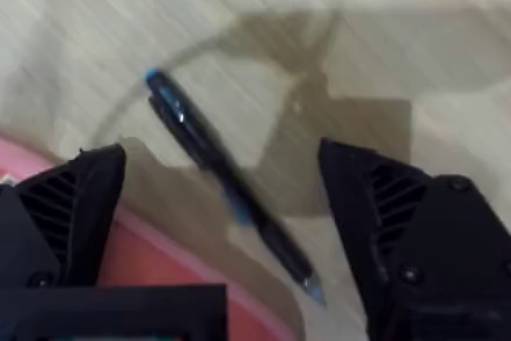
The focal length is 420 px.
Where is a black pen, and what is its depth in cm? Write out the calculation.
Location: (174, 108)
Edges: (147, 73), (324, 304)
Span in pixels = sqrt((324 - 147)**2 + (304 - 73)**2) = 291 px
Actual span ~ 14.8 cm
Distance = focal length * actual span / span in pixels = 420 * 14.8 / 291 = 21.4 cm
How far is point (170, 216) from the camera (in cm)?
22.5
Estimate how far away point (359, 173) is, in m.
0.166
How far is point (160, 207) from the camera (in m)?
0.225
